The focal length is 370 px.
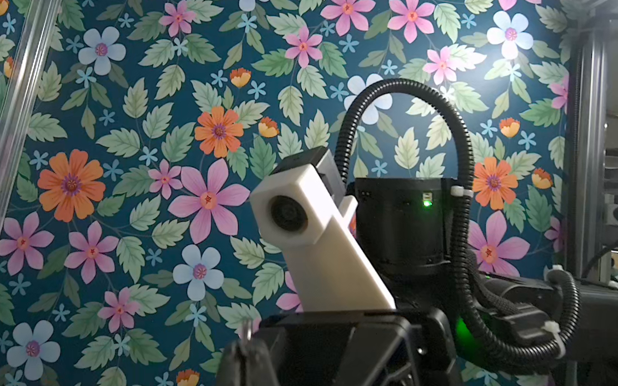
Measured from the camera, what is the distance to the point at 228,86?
2.110 feet

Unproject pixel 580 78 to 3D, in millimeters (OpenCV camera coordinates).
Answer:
(477, -198, 732)

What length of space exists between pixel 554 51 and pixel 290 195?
0.770m

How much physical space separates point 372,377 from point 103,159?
60.4cm

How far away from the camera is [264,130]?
0.654 m

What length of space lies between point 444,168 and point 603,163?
263 mm

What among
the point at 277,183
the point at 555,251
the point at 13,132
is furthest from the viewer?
the point at 555,251

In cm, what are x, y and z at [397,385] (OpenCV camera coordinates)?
(3.3, 7.1, 16.7)

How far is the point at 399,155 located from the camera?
691mm

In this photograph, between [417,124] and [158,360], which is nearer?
[158,360]

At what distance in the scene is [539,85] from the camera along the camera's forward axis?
0.734 m

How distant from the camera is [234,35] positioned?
2.119 feet

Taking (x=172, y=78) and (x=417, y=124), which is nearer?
(x=172, y=78)

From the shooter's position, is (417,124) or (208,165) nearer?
(208,165)

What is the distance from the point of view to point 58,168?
0.594m

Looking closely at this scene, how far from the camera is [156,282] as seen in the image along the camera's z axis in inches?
24.45

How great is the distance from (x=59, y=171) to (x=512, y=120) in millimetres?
809

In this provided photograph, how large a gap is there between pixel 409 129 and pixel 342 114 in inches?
4.79

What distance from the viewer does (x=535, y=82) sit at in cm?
73.3

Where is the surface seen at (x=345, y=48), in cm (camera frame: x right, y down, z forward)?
(6.3, -25.0, 67.8)

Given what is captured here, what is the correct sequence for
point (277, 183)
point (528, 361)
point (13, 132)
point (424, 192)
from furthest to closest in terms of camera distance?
1. point (13, 132)
2. point (528, 361)
3. point (424, 192)
4. point (277, 183)

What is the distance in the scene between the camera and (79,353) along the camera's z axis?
1.962ft

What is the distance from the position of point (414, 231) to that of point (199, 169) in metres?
0.468
